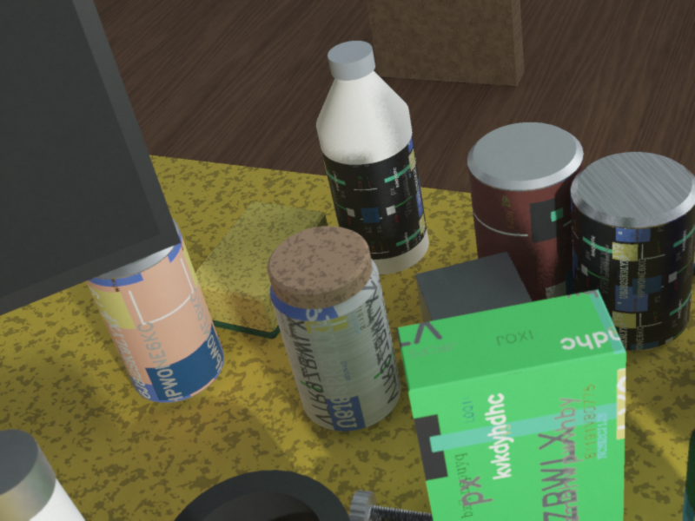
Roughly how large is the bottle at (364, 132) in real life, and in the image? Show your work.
Actual size ≈ 17.5 cm
Edge pixels: (350, 41), (387, 273)
Size in the image = √((387 - 350)² + (273 - 41)²) = 235 px
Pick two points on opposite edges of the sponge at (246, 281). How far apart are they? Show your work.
Actual size ≈ 10.6 cm
Edge pixels: (225, 329), (280, 206)
Size in the image = √((280 - 225)² + (329 - 206)²) = 135 px
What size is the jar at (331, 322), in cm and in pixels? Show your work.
Actual size ≈ 13.1 cm
Edge pixels: (312, 227), (353, 430)
Size in the image = √((353 - 312)² + (430 - 227)²) = 207 px
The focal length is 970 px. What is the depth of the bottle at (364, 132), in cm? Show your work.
Distance from the camera = focal length · actual size / size in the image = 970 · 17.5 / 235 = 72.2 cm
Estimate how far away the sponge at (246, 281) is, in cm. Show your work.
Distance from the camera = focal length · actual size / size in the image = 970 · 10.6 / 135 = 76.2 cm
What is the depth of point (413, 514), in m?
0.542
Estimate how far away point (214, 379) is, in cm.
66.5
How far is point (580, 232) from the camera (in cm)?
58.7
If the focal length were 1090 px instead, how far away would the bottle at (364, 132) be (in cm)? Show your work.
Distance from the camera = focal length · actual size / size in the image = 1090 · 17.5 / 235 = 81.2 cm
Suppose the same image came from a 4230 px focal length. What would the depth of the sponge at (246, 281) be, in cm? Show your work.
Distance from the camera = focal length · actual size / size in the image = 4230 · 10.6 / 135 = 332.1 cm
